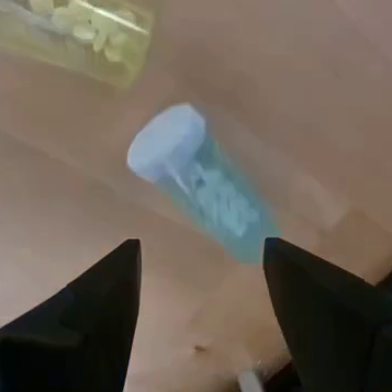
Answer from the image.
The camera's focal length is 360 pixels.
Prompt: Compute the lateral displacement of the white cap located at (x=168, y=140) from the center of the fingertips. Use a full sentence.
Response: Compared with the fingertips, the white cap located at (x=168, y=140) sits off to the side by 1.1 cm left.

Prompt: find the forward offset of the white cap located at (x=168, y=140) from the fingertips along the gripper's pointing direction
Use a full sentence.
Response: The forward distance from the fingertips along the approach axis to the white cap located at (x=168, y=140) is 1.5 cm.

